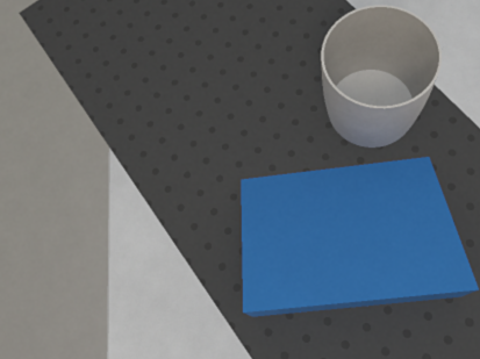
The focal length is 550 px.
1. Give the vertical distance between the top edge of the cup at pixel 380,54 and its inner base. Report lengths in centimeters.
8
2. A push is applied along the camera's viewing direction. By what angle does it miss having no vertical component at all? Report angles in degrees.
71
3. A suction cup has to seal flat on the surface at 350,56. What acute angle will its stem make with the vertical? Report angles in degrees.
86
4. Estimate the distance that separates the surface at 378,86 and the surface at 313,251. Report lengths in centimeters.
15
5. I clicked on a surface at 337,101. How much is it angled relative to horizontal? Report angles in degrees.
89
